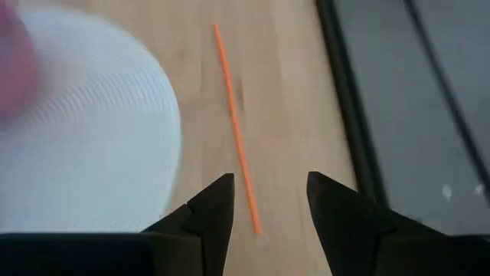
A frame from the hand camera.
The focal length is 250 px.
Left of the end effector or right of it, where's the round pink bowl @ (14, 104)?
Left.
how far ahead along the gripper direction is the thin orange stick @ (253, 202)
11.5cm.
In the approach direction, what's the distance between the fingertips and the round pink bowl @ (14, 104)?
15.5cm.
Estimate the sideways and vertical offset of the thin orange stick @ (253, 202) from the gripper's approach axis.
0.4cm to the left, then 9.1cm down.
